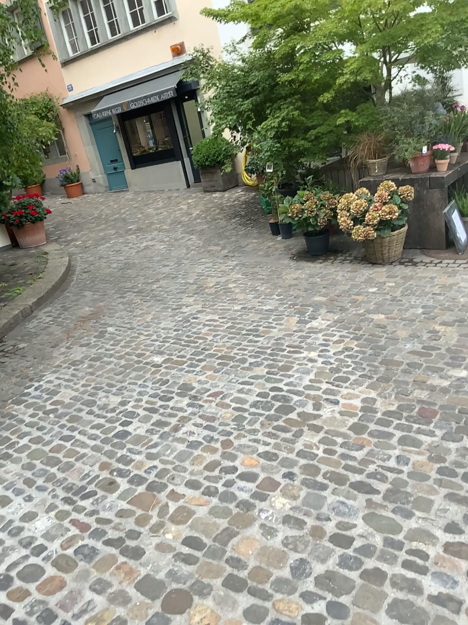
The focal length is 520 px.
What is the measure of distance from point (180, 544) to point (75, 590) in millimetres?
418

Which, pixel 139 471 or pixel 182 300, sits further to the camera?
pixel 182 300

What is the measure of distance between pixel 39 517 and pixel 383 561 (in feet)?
5.03

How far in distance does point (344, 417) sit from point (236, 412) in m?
0.60

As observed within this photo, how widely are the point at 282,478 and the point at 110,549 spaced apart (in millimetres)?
793

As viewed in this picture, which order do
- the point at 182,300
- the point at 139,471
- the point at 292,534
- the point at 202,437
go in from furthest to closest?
the point at 182,300 → the point at 202,437 → the point at 139,471 → the point at 292,534

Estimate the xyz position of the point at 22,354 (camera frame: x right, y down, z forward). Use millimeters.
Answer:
(-1810, 414, 4445)

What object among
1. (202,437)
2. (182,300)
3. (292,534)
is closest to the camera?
(292,534)

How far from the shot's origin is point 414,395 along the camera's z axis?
2.78 meters

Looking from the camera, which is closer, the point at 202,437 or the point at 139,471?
the point at 139,471

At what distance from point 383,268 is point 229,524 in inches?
132

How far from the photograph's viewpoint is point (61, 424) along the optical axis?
317cm

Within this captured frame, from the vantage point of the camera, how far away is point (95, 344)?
170 inches

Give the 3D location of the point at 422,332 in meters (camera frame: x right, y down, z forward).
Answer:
(1.27, 0.18, 3.47)

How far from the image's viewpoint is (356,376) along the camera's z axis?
10.2 ft

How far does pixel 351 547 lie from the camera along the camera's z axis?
6.28ft

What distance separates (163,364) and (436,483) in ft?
6.89

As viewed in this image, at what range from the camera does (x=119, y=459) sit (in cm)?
271

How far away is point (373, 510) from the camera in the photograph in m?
2.07

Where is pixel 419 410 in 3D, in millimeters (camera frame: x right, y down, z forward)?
(954, 534, 2650)

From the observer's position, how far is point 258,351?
3.63 meters

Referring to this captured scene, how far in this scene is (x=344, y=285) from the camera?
459cm
